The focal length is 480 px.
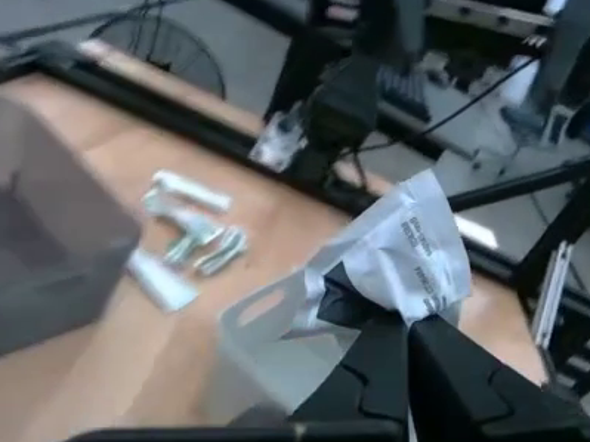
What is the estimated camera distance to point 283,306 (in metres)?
0.397

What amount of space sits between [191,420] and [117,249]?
0.420 feet

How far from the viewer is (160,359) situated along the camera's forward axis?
36.9cm

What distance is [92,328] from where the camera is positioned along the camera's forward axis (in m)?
0.371

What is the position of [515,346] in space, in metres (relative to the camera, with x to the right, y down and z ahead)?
(0.279, 0.159, 0.571)

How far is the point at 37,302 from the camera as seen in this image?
313mm

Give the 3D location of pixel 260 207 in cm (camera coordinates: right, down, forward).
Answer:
(-3.9, -1.6, 59.6)

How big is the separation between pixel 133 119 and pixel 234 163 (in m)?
0.136

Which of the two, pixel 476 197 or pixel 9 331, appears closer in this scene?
pixel 9 331

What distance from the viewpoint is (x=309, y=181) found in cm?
66.2

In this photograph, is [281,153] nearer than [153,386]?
No

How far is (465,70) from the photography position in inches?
10.34

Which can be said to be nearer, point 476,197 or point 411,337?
point 411,337

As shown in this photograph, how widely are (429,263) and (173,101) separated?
659mm

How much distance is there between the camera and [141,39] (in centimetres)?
191.6

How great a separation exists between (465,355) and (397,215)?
0.033 m

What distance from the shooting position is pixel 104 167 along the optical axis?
0.536 meters
